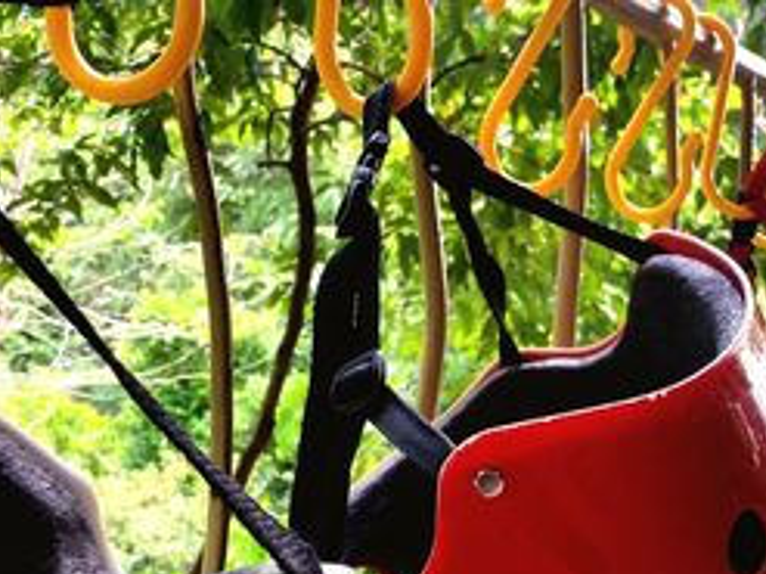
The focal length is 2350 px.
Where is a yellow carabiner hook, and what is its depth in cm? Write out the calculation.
Pixel: (721, 119)
Endpoints: (714, 17), (721, 212)
Size in the image = √((721 - 714)² + (212 - 17)²) = 195 px
True size ≈ 12.5 cm
Depth = focal length × true size / size in the image = 2350 × 12.5 / 195 = 150.6 cm
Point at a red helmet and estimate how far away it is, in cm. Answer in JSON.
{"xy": [584, 538], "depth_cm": 104.6}
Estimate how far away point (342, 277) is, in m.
1.036
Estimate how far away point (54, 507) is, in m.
0.980
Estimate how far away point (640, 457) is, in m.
1.042
